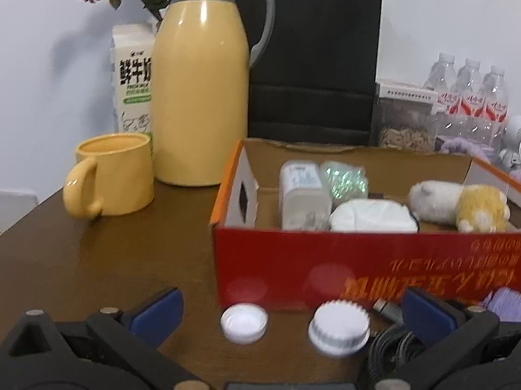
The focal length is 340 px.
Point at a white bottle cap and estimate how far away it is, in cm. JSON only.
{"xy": [340, 326], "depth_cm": 21.1}
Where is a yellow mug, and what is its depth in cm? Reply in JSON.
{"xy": [112, 181], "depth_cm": 34.1}
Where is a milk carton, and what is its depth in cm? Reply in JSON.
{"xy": [133, 42], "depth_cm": 45.8}
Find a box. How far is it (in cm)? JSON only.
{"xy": [266, 266], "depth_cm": 22.0}
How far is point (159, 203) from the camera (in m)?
0.397
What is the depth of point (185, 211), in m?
0.382
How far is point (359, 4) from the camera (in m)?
0.480
